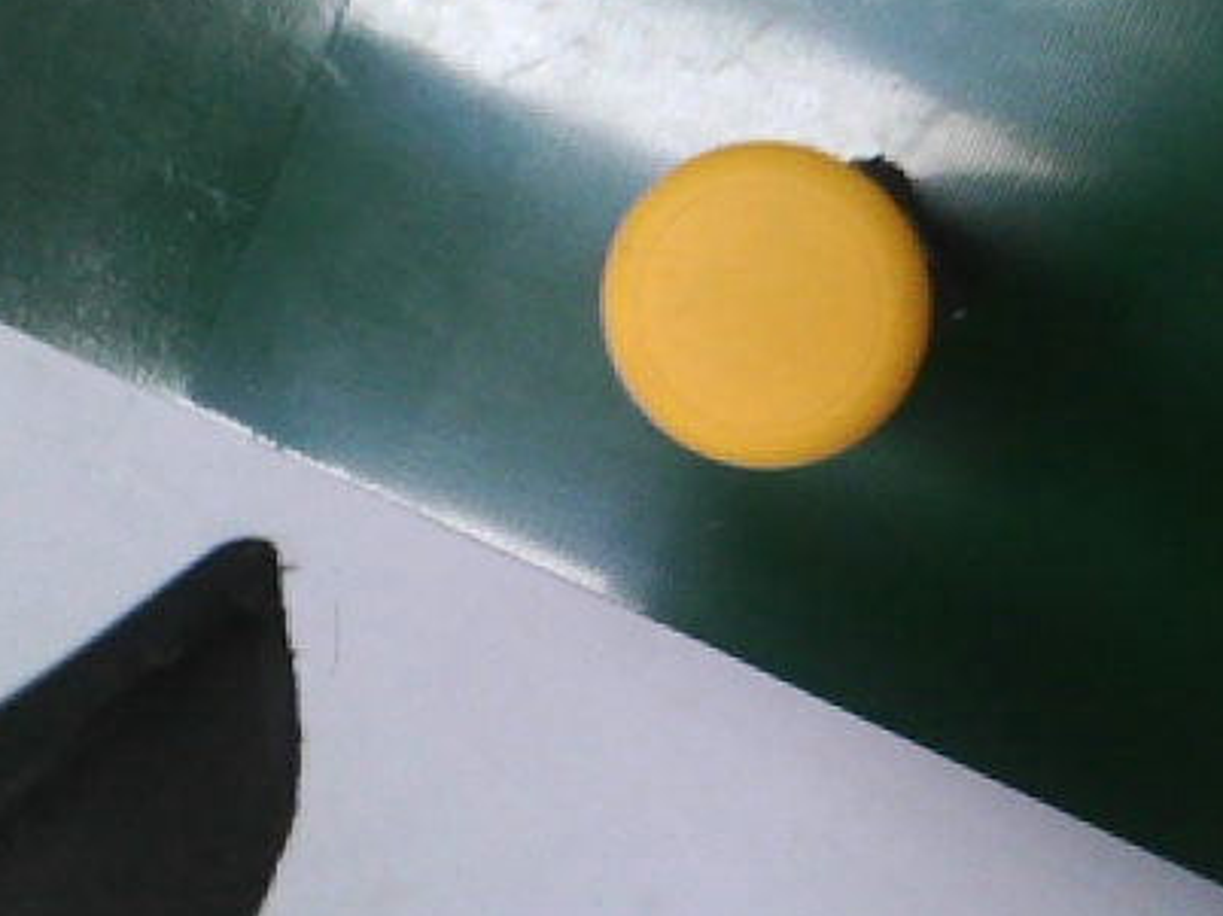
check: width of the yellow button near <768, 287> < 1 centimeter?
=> no
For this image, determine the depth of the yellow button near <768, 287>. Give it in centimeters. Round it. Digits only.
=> 14
